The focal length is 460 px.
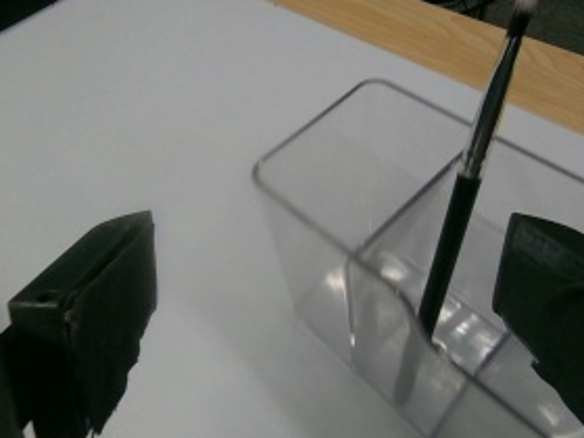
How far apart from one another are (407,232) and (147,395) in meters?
0.145

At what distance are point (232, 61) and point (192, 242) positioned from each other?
166 mm

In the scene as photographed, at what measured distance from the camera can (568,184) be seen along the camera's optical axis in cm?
13.0

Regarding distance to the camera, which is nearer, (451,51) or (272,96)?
(272,96)

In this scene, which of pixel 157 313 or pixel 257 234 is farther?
pixel 257 234

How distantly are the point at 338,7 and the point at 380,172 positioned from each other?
288 mm

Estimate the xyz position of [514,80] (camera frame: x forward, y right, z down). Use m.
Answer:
(0.328, 0.159, -0.100)

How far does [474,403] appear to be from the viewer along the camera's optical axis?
0.395 ft

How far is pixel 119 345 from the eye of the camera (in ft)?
0.252

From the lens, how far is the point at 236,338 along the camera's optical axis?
0.718 ft

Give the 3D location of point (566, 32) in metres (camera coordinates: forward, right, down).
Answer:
(1.268, 0.761, -0.519)

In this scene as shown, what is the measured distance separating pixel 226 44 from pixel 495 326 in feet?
0.939

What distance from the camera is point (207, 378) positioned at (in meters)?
0.209

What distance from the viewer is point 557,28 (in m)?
1.281

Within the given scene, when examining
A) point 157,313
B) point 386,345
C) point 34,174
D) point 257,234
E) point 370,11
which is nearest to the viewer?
point 386,345

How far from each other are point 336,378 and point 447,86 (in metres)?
0.206

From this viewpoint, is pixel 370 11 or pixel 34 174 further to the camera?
pixel 370 11

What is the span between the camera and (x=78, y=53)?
0.386m

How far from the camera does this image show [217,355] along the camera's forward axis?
0.215m

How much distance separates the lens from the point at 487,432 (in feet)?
0.430

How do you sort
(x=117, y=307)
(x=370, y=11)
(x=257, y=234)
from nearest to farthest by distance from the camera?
1. (x=117, y=307)
2. (x=257, y=234)
3. (x=370, y=11)

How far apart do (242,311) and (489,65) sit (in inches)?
10.19

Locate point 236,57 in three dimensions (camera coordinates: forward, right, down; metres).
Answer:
(0.352, -0.043, -0.126)
